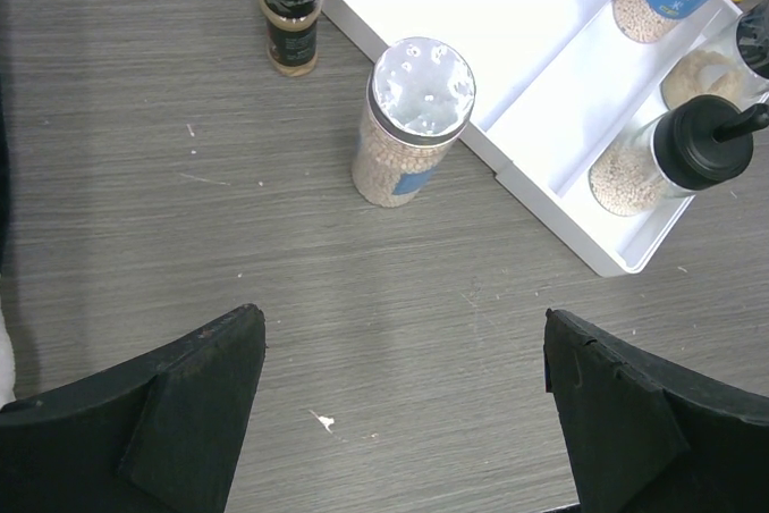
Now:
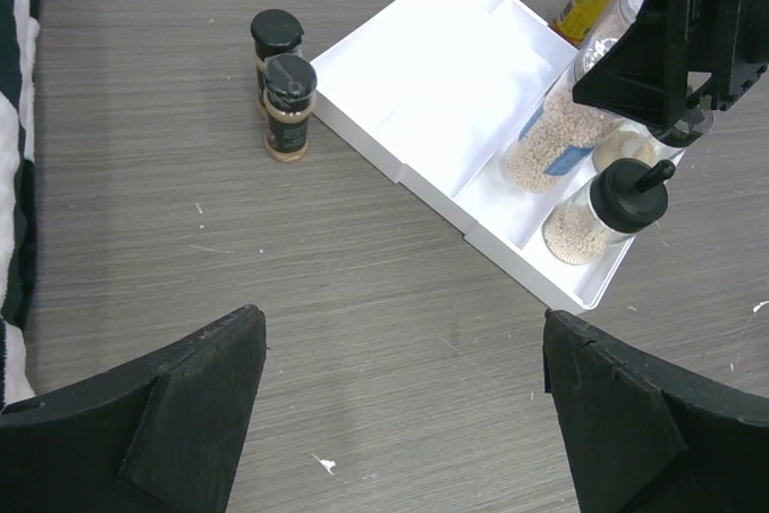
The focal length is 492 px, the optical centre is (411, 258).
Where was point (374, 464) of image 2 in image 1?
[376, 424]
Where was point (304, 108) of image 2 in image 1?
[309, 12]
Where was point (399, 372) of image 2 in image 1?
[409, 328]
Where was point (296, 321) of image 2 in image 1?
[298, 266]
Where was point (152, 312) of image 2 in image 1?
[139, 249]
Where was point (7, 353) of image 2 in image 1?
out of view
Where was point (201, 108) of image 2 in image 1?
[193, 5]
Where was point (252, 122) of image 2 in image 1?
[253, 24]
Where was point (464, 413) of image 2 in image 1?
[477, 376]
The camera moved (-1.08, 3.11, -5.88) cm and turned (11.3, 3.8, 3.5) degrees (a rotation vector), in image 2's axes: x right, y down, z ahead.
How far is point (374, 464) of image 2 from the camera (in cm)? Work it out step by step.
Same point in image 1: (376, 424)
Lens distortion: small
Corrected for the turn = (376, 424) rotated by (-11.3, -3.8, -3.5) degrees = (352, 546)
Shift in y = 546 - 464 = 82 px
Pixels from centre = 546 - 258 = 288 px
Depth = (focal length × move down - pixels from centre × move ahead) / shift = (492 × 3.11 - 288 × (-5.88)) / 82 = (1530.12 - (-1693.44)) / 82 = 3223.56 / 82 = 39.3 cm
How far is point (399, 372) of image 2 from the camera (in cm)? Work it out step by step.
Same point in image 1: (409, 328)
Lens distortion: small
Corrected for the turn = (409, 328) rotated by (-11.3, -3.8, -3.5) degrees = (383, 433)
Shift in y = 433 - 372 = 61 px
Pixels from centre = 433 - 258 = 175 px
Depth = (focal length × move down - pixels from centre × move ahead) / shift = (492 × 3.11 - 175 × (-5.88)) / 61 = (1530.12 - (-1029)) / 61 = 2559.12 / 61 = 42.0 cm
